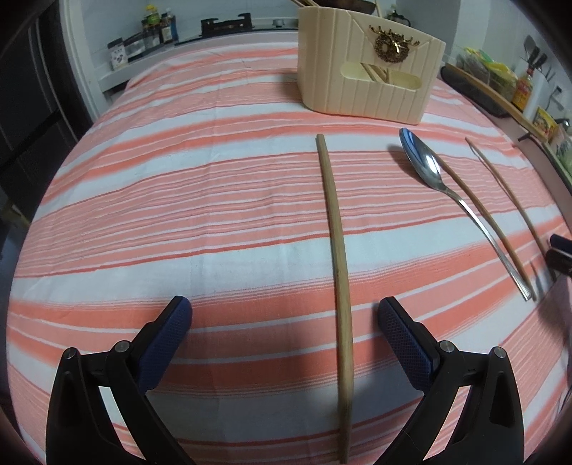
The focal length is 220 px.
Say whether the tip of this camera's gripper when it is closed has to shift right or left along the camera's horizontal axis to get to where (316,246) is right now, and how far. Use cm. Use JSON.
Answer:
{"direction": "right", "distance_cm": 1.9}

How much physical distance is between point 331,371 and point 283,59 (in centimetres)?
51.9

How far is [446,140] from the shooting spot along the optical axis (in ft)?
0.672

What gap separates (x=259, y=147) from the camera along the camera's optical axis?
17.7cm

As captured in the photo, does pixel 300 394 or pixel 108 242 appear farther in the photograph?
pixel 108 242

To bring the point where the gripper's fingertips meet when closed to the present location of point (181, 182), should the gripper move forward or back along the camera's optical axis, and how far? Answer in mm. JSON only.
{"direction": "forward", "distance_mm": 25}

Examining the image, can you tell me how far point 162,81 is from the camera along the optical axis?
0.326 meters

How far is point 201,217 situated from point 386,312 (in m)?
0.123

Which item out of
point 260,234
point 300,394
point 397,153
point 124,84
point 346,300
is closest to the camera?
point 300,394

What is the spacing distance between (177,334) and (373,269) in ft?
0.358

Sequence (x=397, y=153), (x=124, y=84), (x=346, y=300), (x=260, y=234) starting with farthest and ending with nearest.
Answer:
(x=124, y=84)
(x=397, y=153)
(x=260, y=234)
(x=346, y=300)

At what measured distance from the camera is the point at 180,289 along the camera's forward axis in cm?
11.2

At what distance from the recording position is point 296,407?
8.0 centimetres

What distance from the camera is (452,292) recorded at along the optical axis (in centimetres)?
10.8

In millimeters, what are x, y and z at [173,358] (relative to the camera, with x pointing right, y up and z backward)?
(-57, -63, -91)

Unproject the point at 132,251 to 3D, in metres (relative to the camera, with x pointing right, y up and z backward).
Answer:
(-0.102, -0.010, -0.124)

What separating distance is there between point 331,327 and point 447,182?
172 millimetres

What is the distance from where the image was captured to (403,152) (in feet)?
0.589

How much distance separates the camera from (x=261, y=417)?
7.7 cm

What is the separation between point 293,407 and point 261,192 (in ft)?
0.431

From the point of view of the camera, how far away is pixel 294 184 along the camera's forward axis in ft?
0.503

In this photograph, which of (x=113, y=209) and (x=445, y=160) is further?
(x=445, y=160)

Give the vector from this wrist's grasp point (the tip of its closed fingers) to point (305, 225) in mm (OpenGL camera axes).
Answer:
(13, 42, -5)

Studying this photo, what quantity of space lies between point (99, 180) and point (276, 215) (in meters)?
0.193

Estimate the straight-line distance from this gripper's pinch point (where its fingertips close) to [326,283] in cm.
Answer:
2.9

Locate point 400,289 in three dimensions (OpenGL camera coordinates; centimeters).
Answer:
(6.7, -3.1, -11.2)

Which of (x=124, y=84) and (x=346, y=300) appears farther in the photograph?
(x=124, y=84)
